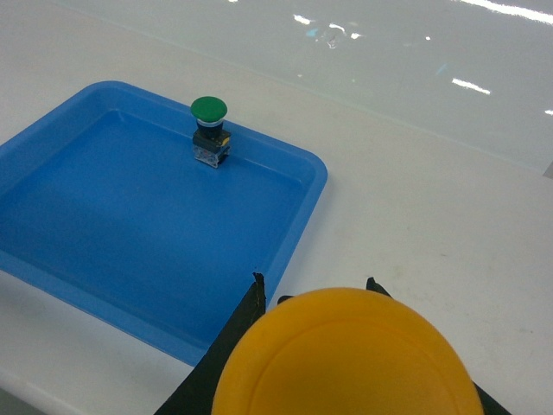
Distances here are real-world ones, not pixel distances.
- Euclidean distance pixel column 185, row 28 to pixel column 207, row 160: 11.9 inches
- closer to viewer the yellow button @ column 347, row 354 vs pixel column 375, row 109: the yellow button @ column 347, row 354
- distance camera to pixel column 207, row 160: 16.1 inches
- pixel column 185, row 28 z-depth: 22.4 inches
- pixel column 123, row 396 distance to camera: 10.3 inches
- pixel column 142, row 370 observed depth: 10.8 inches
